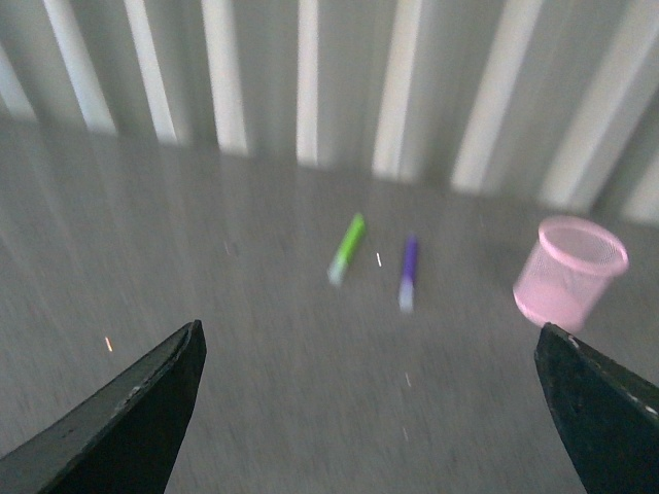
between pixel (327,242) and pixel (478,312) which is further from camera Pixel (327,242)
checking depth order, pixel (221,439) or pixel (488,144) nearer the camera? Pixel (221,439)
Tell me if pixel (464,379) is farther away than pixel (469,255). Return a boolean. False
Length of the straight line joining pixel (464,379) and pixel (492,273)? 18.4 cm
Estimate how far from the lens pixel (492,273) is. 53.4 cm
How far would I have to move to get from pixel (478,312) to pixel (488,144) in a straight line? 31.5 cm
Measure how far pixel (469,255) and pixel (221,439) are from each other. 38.6 cm
